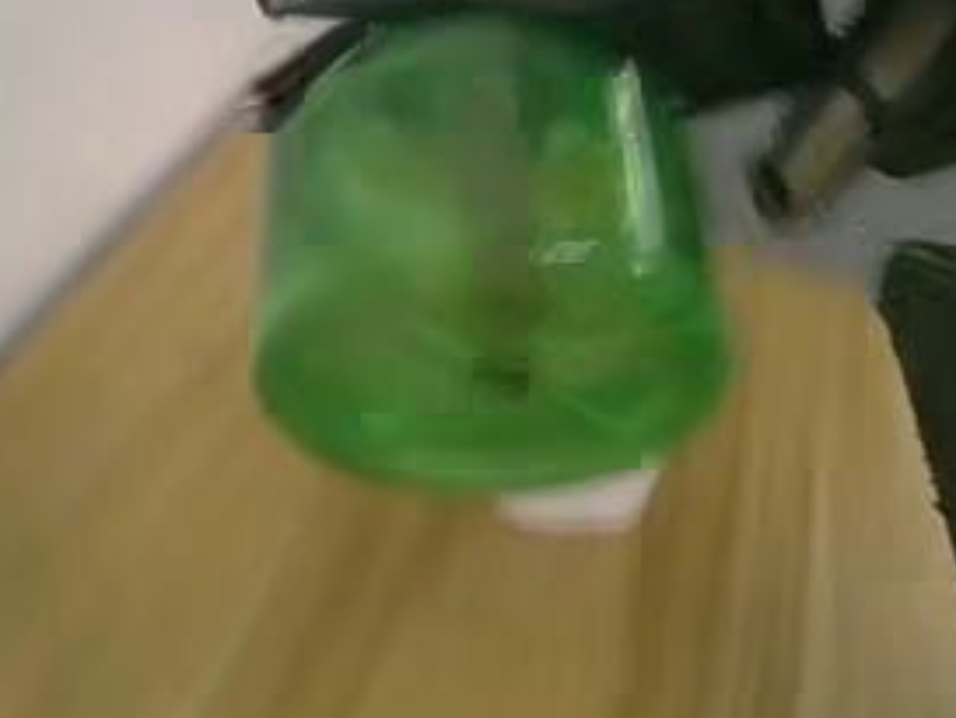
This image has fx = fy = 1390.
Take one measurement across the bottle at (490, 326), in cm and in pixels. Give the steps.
Real span ≈ 4.5 cm
Opposite edges: (490, 15), (490, 495)
Span in pixels = 495 - 15 = 480 px
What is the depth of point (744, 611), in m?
0.376
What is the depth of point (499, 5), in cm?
12.6
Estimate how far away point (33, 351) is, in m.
0.419
